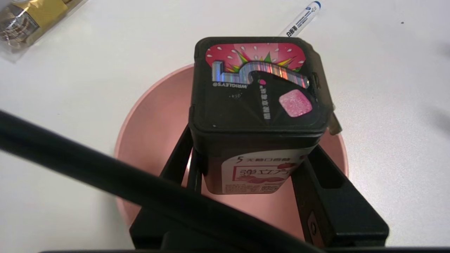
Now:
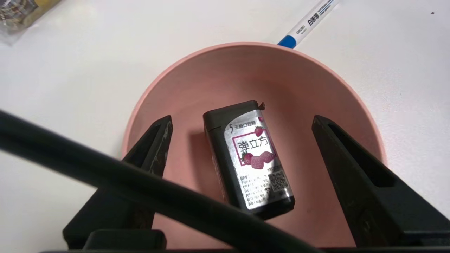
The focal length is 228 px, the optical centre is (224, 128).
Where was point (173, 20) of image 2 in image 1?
[164, 35]
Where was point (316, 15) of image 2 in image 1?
[294, 28]
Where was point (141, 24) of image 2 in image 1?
[134, 39]
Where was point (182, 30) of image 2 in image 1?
[172, 44]
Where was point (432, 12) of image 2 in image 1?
[402, 22]
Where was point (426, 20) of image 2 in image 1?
[396, 29]
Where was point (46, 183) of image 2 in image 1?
[48, 188]
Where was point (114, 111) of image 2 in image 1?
[110, 121]
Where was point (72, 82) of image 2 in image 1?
[71, 95]
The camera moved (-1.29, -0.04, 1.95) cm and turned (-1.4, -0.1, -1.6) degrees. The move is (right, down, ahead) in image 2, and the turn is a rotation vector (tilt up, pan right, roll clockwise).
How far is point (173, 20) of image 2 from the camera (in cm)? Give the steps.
Match in image 1: (164, 35)
Lens distortion: small
Corrected for the turn = (164, 35) rotated by (1.4, 0.1, 1.6) degrees = (167, 27)
Disparity in y = 27 - 20 = 7 px, too small to triangulate
Estimated depth ≈ 26.4 cm
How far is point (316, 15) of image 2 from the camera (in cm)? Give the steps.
Match in image 1: (294, 28)
Lens distortion: small
Corrected for the turn = (294, 28) rotated by (1.4, 0.1, 1.6) degrees = (298, 23)
Disparity in x = 298 - 316 = -18 px
Pixels from centre = 298 - 224 = 74 px
Depth = (focal length × move right - pixels from centre × move ahead) / disparity = (228 × (-1.29) - 74 × 1.95) / (-18) = (-294.12 - 144.3) / (-18) = -438.42 / (-18) = 24.4 cm
